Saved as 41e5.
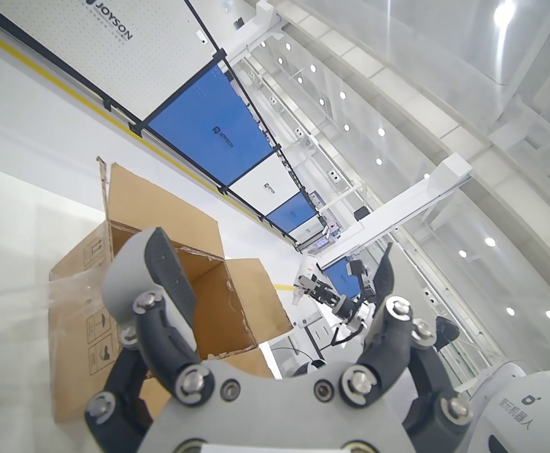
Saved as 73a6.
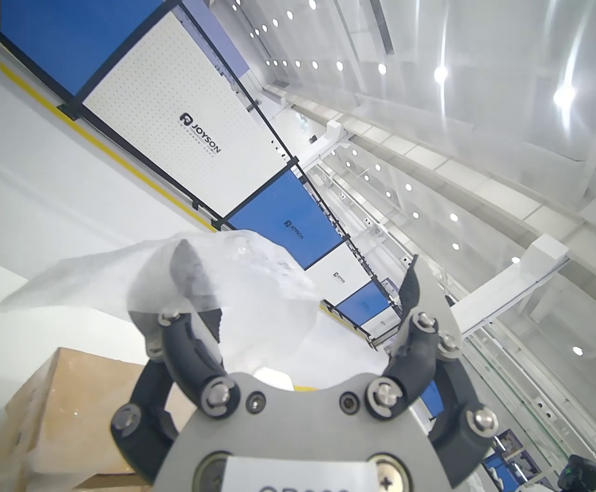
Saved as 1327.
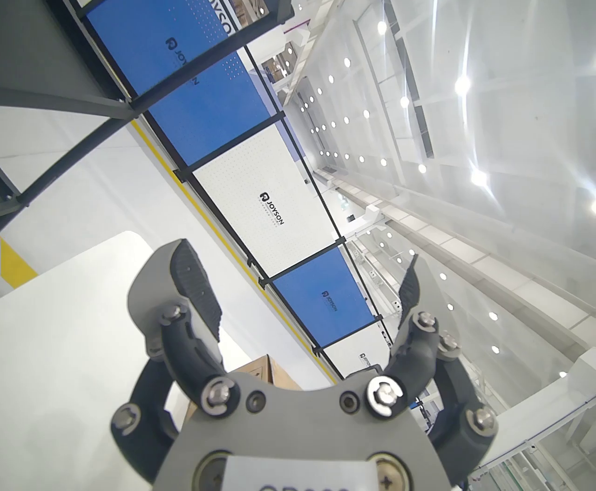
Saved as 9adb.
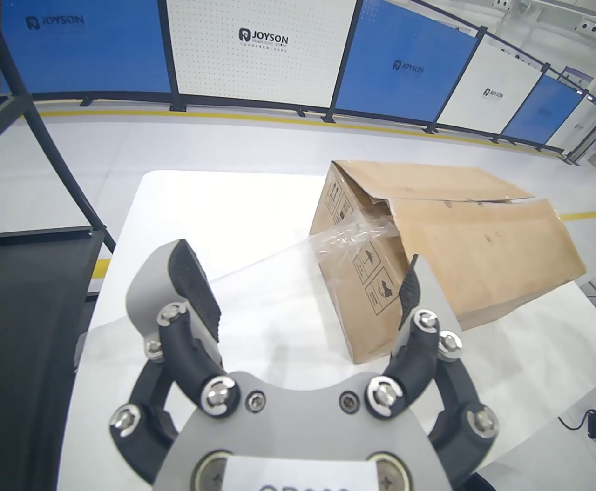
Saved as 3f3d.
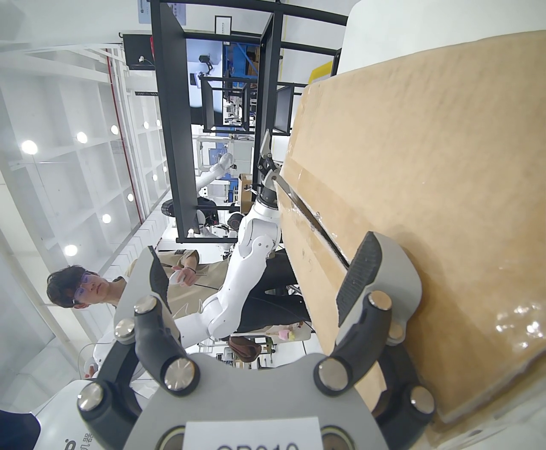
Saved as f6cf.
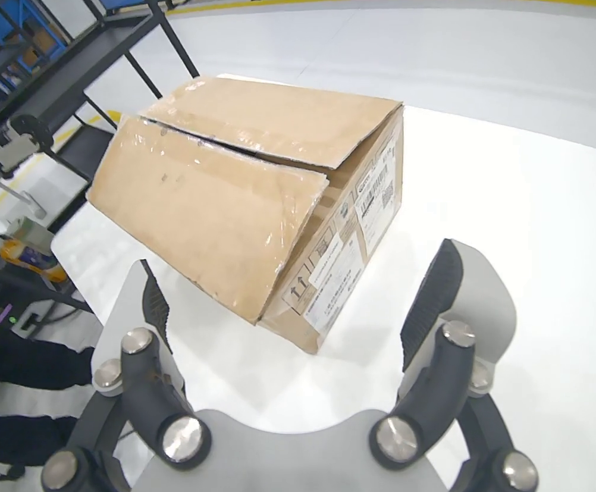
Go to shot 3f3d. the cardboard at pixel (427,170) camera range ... 0.3 ft
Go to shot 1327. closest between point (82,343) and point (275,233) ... point (82,343)
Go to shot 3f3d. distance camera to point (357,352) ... 0.2 ft
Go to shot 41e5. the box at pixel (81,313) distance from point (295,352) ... 8.2 ft
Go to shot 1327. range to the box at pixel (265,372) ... 1.2 ft
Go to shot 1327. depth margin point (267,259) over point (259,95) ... 2.2 ft
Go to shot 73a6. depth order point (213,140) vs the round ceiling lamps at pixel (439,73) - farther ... the round ceiling lamps at pixel (439,73)
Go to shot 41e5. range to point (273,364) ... 2.6 ft
